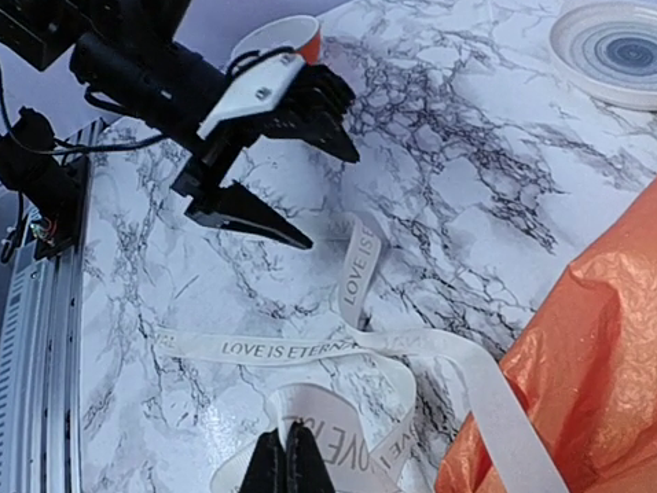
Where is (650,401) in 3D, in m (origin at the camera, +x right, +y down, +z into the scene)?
(0.164, 0.080, 0.195)

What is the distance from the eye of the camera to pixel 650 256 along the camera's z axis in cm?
22.2

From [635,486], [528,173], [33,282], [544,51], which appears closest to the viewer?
[635,486]

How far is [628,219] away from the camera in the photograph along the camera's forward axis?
248 mm

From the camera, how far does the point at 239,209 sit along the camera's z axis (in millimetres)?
285

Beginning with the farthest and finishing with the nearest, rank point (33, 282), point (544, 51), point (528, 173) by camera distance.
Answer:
point (33, 282) > point (544, 51) > point (528, 173)

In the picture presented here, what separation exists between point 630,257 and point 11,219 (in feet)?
2.455

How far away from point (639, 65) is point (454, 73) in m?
0.198

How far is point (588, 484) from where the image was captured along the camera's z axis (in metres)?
0.187

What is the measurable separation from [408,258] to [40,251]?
0.439 metres

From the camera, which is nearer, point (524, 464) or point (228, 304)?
point (524, 464)

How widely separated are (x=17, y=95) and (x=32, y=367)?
50.1 centimetres

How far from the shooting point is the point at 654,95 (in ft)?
1.061

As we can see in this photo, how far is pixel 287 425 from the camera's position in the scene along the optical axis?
93mm

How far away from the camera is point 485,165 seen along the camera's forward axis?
37.6 cm

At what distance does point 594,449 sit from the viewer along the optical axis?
0.201 metres

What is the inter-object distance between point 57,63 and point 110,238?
380mm

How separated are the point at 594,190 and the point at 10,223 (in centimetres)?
73.3

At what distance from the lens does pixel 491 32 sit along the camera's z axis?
0.500m

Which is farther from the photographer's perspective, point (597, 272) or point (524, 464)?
point (597, 272)

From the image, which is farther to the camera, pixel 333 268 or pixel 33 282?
pixel 33 282

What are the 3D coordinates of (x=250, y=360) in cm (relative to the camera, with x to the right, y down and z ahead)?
(-5.4, 8.2, 33.0)

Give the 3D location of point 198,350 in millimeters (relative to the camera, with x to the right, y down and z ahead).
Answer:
(-98, 81, 350)
